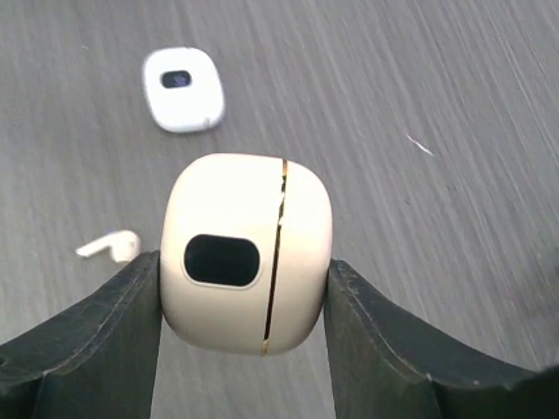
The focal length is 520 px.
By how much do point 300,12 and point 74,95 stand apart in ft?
0.57

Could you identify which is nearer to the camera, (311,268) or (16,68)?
(311,268)

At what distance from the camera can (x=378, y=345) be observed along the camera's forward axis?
0.08 m

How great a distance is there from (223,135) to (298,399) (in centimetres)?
16.0

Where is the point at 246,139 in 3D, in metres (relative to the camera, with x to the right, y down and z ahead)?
(-0.021, -0.044, 0.324)

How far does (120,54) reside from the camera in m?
0.32

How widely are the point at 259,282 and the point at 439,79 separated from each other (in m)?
0.31

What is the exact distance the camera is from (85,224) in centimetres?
27.5

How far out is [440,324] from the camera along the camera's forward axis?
321 mm

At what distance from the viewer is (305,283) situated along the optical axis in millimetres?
130

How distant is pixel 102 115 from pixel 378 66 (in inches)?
7.83

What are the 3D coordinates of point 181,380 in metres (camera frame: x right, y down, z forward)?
(-0.051, 0.088, 0.264)

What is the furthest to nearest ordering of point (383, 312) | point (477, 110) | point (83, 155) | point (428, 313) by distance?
point (477, 110) > point (428, 313) > point (83, 155) > point (383, 312)

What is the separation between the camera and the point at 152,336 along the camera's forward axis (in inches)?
4.89

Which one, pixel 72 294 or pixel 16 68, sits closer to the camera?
pixel 72 294

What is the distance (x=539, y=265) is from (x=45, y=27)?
358mm

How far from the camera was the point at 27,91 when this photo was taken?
0.953ft

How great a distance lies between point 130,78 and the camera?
0.31m

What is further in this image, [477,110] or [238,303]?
[477,110]

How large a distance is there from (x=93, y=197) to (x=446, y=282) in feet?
0.73

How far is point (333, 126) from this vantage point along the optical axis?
0.35 meters

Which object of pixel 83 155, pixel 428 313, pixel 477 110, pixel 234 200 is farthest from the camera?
pixel 477 110

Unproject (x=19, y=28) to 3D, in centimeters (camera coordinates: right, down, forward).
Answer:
(-15.7, -10.9, 30.2)
